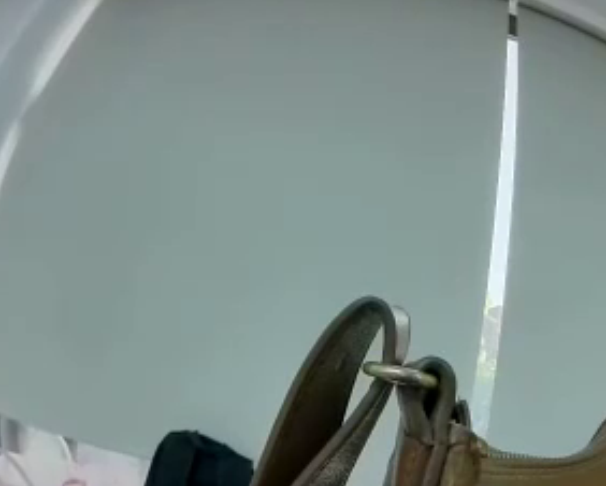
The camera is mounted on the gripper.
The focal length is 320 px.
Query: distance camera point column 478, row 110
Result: Point column 478, row 110 sits about 36.0 inches away.
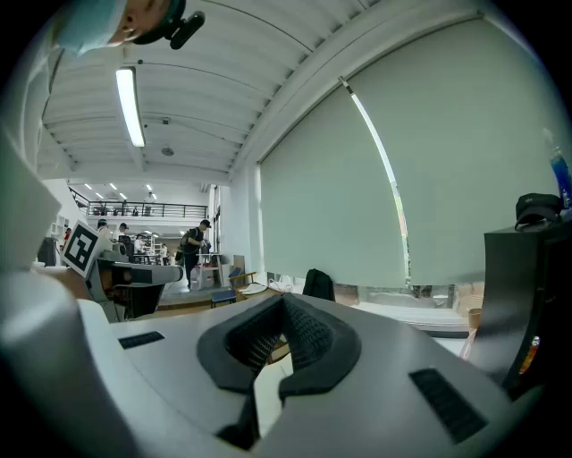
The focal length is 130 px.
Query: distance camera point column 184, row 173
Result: Point column 184, row 173 sits about 89.2 inches away.
